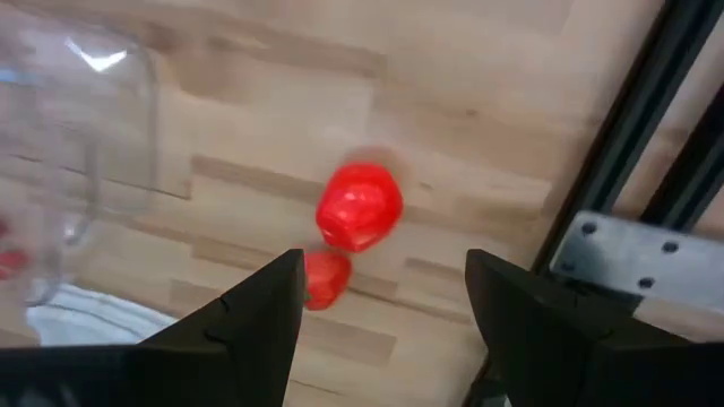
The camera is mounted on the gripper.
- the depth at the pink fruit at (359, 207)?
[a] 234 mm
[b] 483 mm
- [a] 234 mm
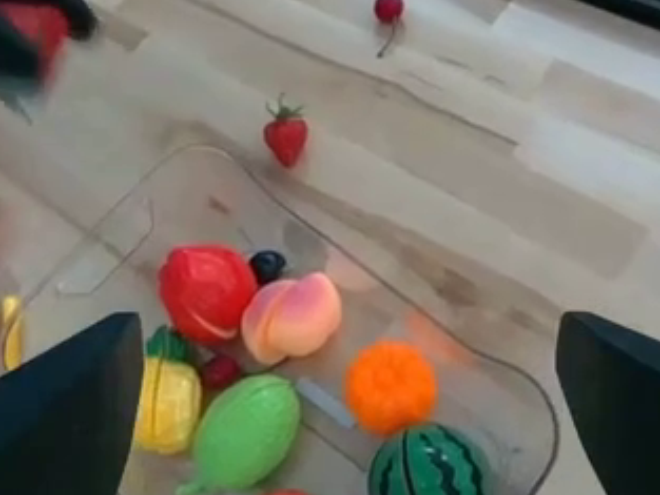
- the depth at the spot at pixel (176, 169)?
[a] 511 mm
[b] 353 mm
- [a] 511 mm
